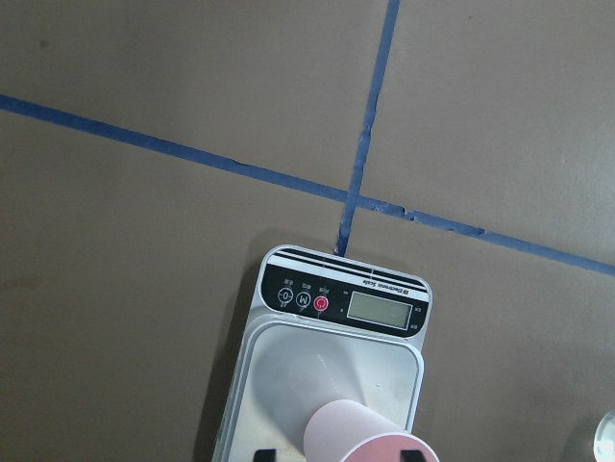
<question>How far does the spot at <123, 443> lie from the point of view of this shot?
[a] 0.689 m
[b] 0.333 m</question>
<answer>b</answer>
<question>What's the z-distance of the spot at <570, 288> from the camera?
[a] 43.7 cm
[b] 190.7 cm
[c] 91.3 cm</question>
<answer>a</answer>
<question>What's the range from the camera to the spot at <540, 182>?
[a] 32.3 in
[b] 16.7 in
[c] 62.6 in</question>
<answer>b</answer>
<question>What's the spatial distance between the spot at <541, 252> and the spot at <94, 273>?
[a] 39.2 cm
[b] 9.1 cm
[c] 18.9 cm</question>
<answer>a</answer>
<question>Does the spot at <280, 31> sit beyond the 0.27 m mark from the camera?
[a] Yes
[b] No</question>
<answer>a</answer>
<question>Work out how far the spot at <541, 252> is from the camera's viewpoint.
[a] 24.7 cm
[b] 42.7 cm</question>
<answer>b</answer>
